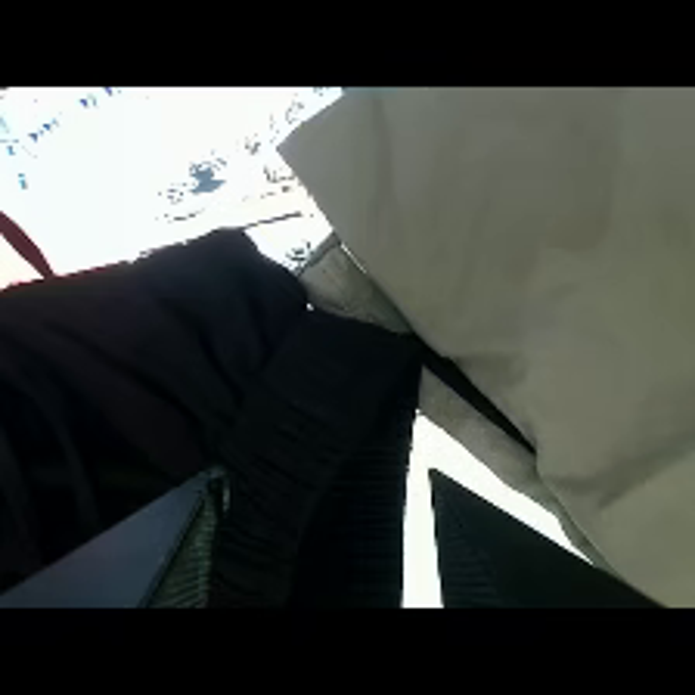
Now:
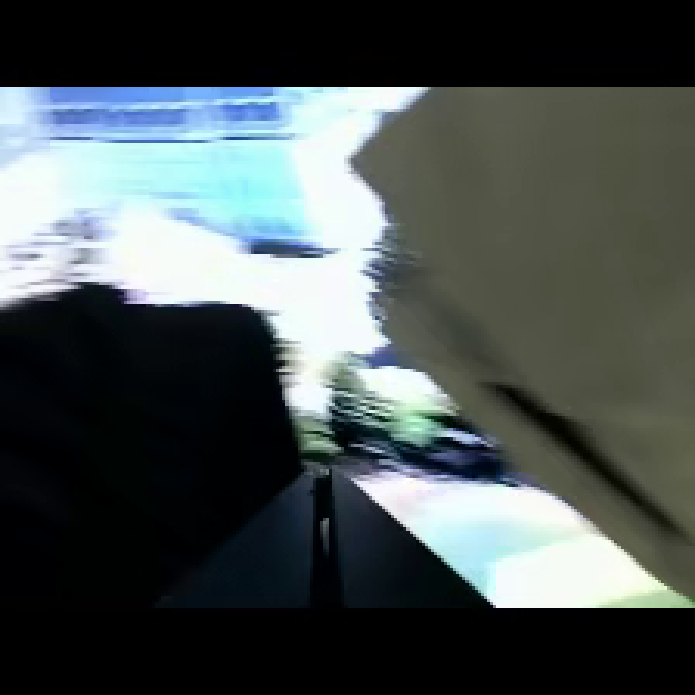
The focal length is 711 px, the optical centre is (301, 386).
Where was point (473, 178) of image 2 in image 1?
[375, 161]
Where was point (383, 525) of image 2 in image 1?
on the gripper
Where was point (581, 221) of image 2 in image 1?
[460, 198]
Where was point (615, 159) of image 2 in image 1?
[485, 150]
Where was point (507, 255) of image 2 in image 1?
[403, 224]
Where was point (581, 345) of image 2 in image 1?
[462, 298]
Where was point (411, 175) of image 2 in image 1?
[325, 156]
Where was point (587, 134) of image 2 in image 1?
[463, 130]
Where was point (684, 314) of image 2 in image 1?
[539, 273]
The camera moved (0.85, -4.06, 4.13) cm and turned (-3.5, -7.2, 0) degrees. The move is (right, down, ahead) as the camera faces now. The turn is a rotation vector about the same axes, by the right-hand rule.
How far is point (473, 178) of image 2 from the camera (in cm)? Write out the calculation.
Match in image 1: (375, 161)
Lens distortion: small
With the camera's turn undone = (375, 161) rotated by (3.5, 7.2, 0) degrees = (470, 107)
Parallax in y = 107 - 178 = -71 px
Pixels from centre = 107 - 386 = -279 px
Depth = (focal length * move down - pixels from centre * move ahead) / parallax = (711 * (-4.06) - (-279) * 4.13) / (-71) = (-2886.66 - (-1152.27)) / (-71) = -1734.39 / (-71) = 24.4 cm
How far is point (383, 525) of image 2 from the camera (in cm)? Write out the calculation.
Match in image 1: it moves with the camera, so can't triangulate
Depth ~ 13.0 cm
